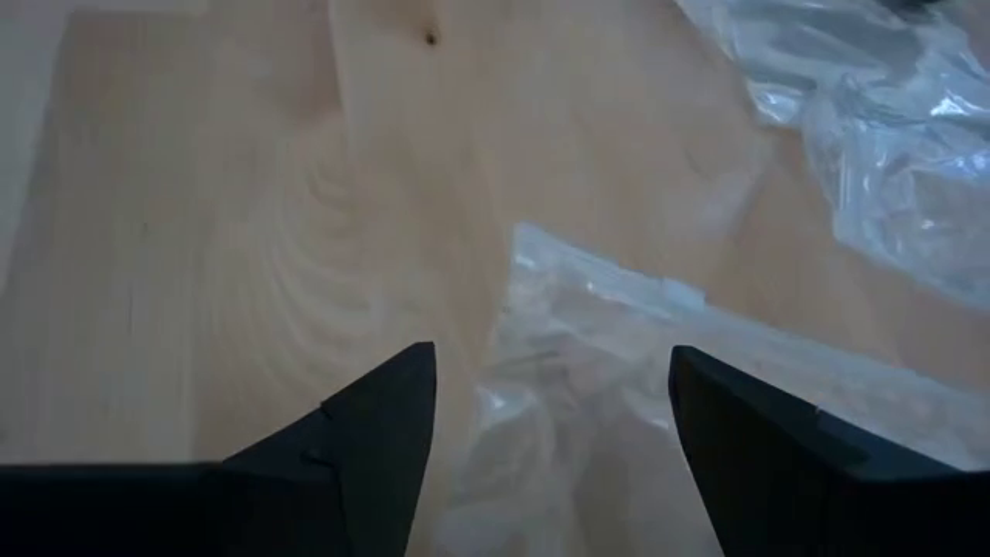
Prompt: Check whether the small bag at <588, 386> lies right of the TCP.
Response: yes

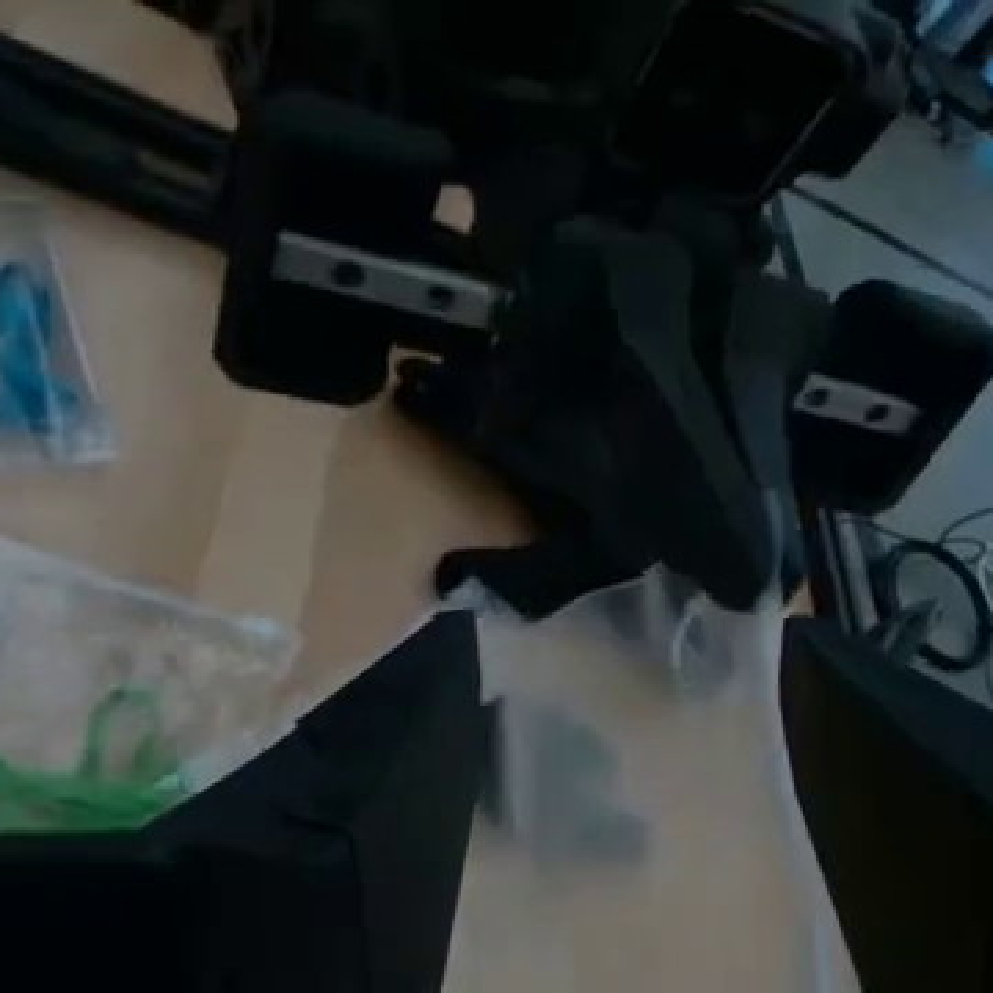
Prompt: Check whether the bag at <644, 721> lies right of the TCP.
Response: yes

